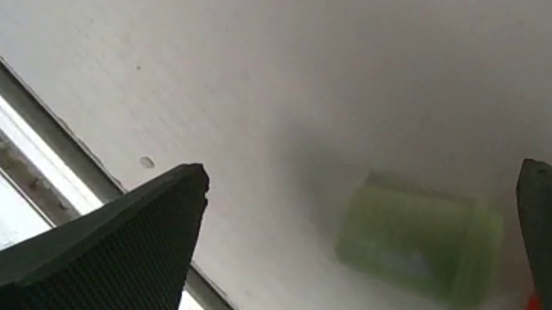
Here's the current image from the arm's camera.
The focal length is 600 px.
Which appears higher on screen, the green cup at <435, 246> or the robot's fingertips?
the robot's fingertips
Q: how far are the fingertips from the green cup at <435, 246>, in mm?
57 mm
